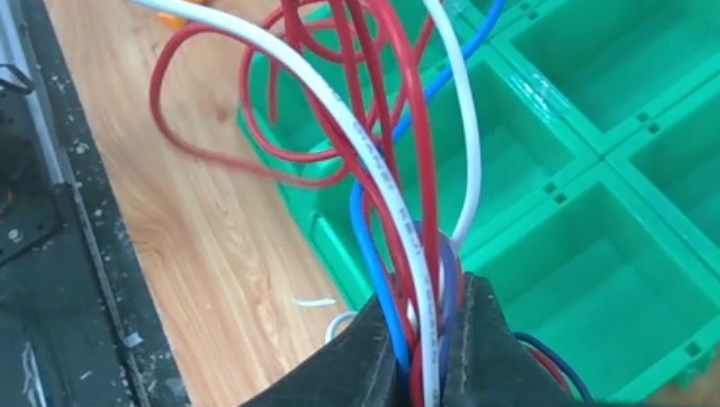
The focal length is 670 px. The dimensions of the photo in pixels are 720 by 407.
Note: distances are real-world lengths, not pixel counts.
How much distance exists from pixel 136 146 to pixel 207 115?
7.1 cm

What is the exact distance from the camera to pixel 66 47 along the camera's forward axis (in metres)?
0.738

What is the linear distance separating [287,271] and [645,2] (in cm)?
33.7

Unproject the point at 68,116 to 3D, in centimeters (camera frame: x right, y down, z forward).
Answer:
(-27.8, -8.4, 69.4)

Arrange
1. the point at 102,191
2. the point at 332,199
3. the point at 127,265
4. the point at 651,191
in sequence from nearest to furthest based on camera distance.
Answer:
1. the point at 651,191
2. the point at 332,199
3. the point at 127,265
4. the point at 102,191

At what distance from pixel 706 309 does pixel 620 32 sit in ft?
0.795

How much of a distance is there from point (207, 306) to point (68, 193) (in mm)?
199

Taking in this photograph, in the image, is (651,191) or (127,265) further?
(127,265)

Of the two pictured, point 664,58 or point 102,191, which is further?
point 102,191

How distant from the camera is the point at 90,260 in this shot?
0.593 m

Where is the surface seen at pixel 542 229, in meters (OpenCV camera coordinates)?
(0.107, 0.015, 0.383)

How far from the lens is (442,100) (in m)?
0.454

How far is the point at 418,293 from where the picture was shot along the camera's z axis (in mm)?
109

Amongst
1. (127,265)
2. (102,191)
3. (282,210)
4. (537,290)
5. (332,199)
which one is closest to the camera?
(537,290)

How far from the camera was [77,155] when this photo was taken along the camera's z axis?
2.180 feet

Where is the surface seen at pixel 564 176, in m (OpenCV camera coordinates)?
(0.121, -0.016, 0.383)

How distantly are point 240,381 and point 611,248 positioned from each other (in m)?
0.275

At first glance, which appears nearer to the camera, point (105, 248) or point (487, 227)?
point (487, 227)

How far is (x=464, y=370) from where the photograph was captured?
0.294 feet

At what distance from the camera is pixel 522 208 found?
38.4cm

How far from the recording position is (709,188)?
42.4cm

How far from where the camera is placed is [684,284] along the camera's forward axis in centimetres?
34.8

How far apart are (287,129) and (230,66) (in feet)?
0.433
